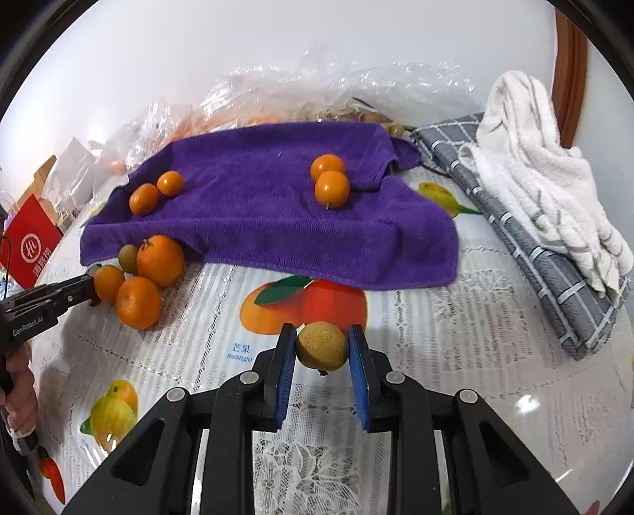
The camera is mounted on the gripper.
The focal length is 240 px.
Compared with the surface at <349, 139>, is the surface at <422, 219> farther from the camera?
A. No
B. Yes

A.

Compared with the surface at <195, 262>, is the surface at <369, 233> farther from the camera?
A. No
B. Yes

A.

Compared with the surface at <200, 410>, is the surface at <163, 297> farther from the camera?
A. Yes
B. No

A.

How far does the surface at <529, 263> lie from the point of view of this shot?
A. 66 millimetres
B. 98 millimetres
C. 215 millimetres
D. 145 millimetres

D.

